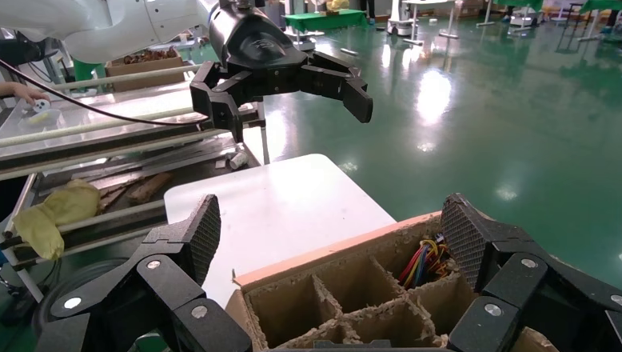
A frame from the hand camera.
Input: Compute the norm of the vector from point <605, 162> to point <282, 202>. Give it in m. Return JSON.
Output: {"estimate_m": 2.84}
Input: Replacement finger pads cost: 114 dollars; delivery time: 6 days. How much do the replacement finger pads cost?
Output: 114 dollars
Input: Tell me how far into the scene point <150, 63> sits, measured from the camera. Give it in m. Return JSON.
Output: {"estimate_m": 1.90}
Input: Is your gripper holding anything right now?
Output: No, your question's answer is that my gripper's fingers are open with nothing held between them.
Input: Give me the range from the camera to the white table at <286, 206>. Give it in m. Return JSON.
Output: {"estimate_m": 1.05}
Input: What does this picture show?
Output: It shows a robot's black gripper fingers above a divided cardboard box, with another robot arm over a white table and a shiny green floor beyond.
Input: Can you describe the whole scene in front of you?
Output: Two black gripper fingers reach in from the bottom of the view, around a cardboard box with compartments, one of which has colourful wires in it. A white robot arm with a black gripper extends over a white surface, next to a metal-framed rack with a yellowish cloth on it. Behind them is a large room with a glossy green floor and tables in the distance.
